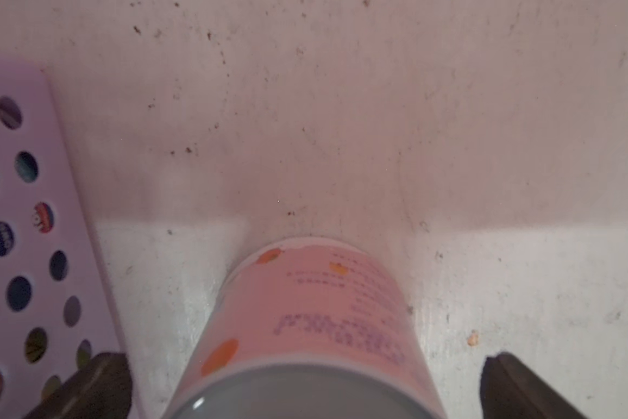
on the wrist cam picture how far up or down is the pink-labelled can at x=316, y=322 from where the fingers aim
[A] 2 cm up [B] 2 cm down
A
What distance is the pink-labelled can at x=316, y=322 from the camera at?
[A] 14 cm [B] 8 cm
B
